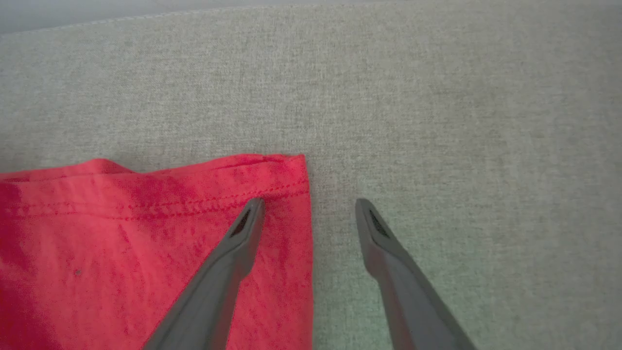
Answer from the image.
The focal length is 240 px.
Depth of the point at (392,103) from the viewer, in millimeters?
about 132 millimeters
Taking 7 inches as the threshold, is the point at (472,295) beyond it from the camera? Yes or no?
no
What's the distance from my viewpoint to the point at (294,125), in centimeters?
about 13.1 centimeters
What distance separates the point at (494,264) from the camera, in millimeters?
about 114 millimeters
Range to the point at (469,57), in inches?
about 5.4 inches
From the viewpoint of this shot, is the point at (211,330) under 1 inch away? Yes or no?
no
